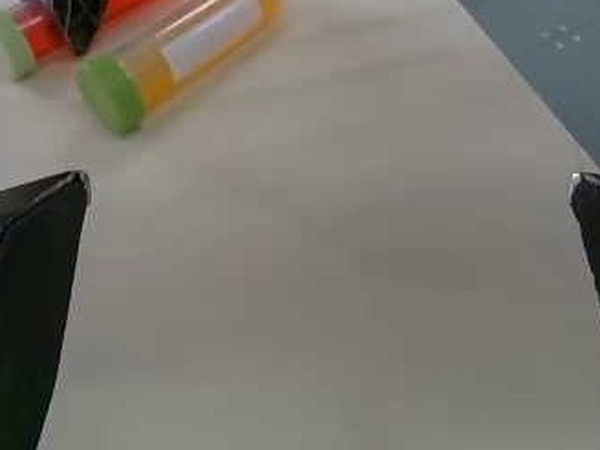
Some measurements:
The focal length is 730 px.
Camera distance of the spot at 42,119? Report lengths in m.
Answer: 0.327 m
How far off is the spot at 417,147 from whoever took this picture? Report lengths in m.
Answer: 0.291 m
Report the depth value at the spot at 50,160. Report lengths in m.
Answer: 0.310 m
